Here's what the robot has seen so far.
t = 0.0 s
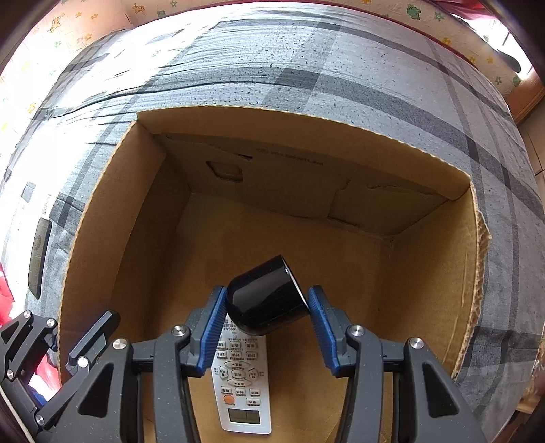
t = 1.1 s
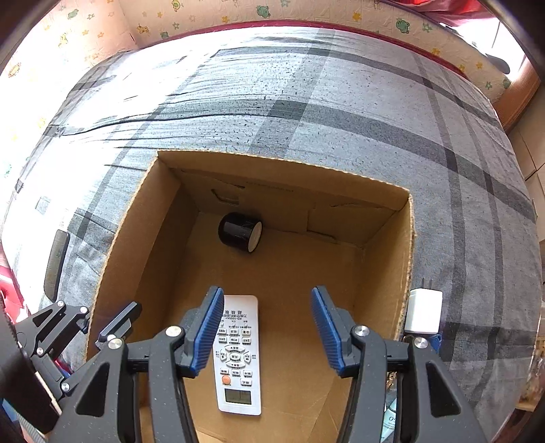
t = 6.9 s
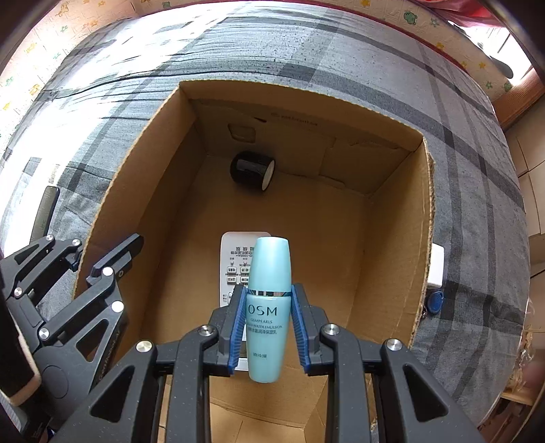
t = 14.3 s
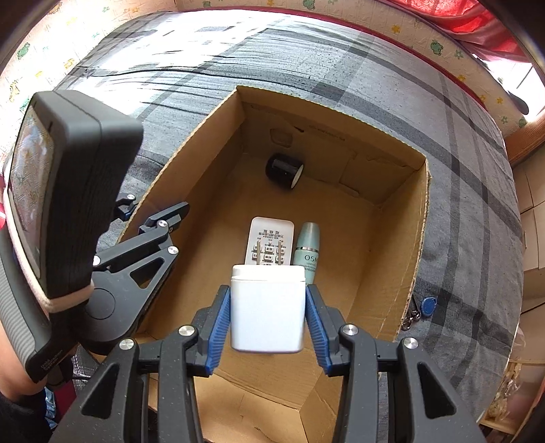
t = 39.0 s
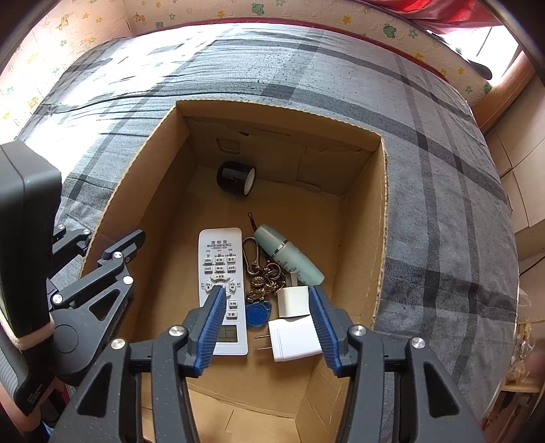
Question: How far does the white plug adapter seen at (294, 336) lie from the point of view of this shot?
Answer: Roughly 0.179 metres.

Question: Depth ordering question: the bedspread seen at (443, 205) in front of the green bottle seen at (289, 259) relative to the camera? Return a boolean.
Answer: false

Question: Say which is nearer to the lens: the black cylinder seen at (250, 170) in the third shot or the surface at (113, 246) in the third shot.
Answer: The surface at (113, 246) in the third shot, by the look of it.

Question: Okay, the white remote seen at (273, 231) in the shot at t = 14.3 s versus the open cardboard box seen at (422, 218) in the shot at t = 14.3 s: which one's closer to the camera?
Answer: It looks like the open cardboard box is nearer.

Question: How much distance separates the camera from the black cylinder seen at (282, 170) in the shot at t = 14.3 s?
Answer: It's 0.240 metres away.

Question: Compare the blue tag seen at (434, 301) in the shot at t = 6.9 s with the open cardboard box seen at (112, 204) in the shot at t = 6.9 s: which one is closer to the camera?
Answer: It's the open cardboard box.

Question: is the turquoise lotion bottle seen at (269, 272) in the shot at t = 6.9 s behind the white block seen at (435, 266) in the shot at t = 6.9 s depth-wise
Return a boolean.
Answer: false

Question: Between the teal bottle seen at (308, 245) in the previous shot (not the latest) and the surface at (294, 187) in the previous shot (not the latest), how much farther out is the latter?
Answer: It's 0.047 metres deeper.

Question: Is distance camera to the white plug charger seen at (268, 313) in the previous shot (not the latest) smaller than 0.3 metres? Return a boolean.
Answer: true

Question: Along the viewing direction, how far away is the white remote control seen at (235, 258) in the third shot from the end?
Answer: 0.186 metres or so.

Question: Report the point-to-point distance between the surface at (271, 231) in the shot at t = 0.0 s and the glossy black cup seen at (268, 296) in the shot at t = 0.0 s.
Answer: Best guess: 0.095 metres.

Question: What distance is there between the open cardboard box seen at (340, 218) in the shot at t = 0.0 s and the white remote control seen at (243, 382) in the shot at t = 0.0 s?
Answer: Around 0.159 metres.

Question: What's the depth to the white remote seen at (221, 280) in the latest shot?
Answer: 0.203 metres.

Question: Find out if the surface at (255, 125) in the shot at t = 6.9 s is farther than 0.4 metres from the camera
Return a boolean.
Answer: false

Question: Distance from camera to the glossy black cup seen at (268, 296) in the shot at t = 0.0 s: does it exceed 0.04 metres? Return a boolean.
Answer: true

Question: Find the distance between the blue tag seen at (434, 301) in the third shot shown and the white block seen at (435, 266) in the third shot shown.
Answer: approx 0.049 metres

